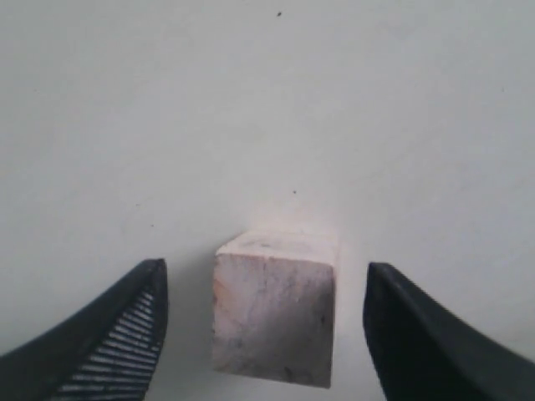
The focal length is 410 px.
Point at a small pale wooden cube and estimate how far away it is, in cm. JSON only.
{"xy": [273, 277], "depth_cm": 12.4}
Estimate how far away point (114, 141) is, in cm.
18.0
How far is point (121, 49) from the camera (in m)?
0.18
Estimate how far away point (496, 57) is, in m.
0.15
